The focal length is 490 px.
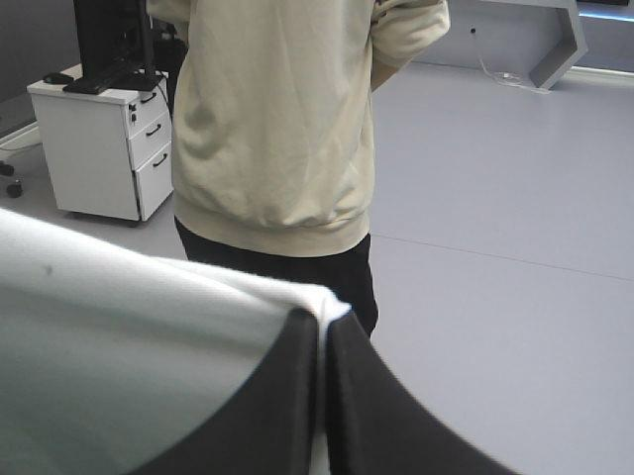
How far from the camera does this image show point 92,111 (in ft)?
6.02

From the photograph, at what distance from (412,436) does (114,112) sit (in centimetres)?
195.8

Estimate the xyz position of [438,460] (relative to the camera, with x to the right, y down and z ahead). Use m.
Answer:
(0.015, 0.031, 0.062)

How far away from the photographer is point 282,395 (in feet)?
0.26

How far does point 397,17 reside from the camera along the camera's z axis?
0.62 meters

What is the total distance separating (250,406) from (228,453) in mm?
14

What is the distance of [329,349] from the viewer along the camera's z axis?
100 millimetres

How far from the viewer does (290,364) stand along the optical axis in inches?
3.54

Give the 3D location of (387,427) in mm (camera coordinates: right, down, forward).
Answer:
(10, 31, 71)

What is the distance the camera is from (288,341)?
9.9cm

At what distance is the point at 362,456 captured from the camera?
62 millimetres

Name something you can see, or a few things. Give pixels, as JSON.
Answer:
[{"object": "T-shirt", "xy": [119, 366]}]

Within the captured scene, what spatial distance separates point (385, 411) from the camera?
0.08m
